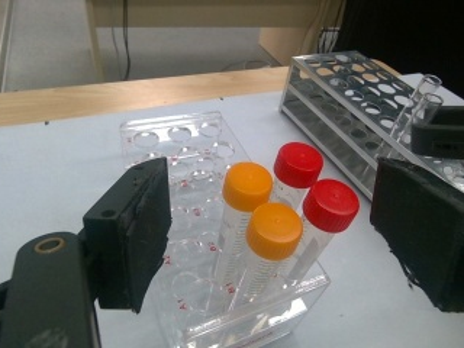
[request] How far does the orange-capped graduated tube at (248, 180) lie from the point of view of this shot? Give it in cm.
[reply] approximately 13.4 cm
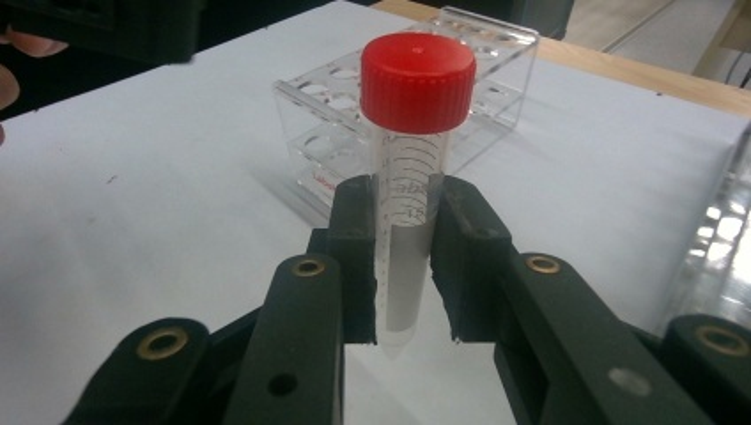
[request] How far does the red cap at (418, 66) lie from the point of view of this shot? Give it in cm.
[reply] approximately 5.9 cm
